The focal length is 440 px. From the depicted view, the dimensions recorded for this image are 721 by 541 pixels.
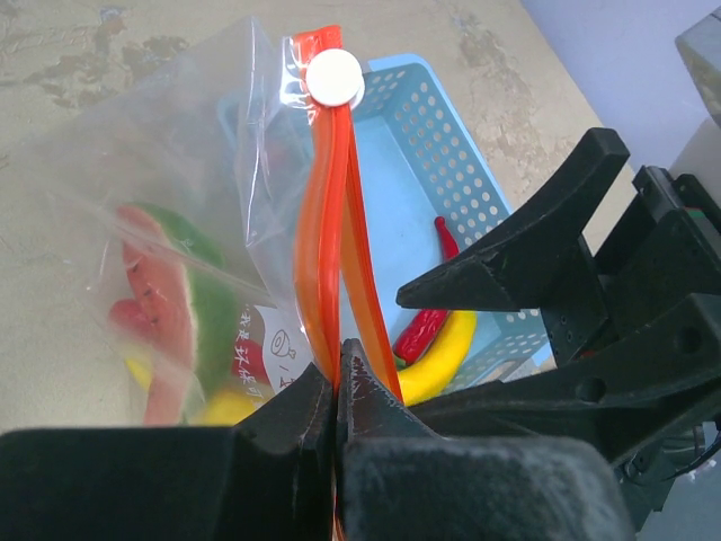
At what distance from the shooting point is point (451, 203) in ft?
1.461

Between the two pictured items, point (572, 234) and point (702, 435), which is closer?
point (572, 234)

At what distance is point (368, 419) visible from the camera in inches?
3.16

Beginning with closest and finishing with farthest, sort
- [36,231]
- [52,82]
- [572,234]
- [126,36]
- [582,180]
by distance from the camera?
1. [582,180]
2. [572,234]
3. [36,231]
4. [52,82]
5. [126,36]

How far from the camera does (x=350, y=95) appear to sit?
117mm

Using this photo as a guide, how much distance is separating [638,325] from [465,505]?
159 millimetres

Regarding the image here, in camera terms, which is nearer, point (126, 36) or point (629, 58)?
point (126, 36)

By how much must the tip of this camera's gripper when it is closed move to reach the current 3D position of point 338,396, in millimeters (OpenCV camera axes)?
(2, 2, -53)

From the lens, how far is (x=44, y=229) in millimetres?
313

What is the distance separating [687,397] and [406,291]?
12.4 centimetres

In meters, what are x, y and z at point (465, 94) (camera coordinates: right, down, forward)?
(0.123, -0.223, 0.539)

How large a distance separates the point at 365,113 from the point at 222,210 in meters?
0.184

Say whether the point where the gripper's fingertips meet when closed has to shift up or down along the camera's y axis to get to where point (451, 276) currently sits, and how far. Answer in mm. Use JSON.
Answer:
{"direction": "up", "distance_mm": 24}

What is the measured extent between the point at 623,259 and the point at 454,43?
47.1cm

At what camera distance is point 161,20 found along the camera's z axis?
0.394 m

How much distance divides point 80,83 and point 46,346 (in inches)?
8.29

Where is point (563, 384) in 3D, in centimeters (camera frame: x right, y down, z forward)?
(6.6, 3.7, 14.5)

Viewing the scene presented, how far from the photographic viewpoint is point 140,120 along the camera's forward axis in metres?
0.362

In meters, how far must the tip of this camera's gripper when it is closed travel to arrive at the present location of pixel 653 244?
0.116

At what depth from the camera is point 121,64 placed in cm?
36.8

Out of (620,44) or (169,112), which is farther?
(620,44)

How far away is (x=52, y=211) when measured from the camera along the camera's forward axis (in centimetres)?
31.8

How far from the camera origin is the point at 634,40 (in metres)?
0.602

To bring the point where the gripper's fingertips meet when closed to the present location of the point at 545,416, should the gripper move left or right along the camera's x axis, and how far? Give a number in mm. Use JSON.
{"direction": "right", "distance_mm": 74}

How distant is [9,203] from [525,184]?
512 millimetres

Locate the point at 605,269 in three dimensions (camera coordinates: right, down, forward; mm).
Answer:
(105, -2, 191)

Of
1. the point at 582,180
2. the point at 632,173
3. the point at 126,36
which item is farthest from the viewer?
the point at 632,173
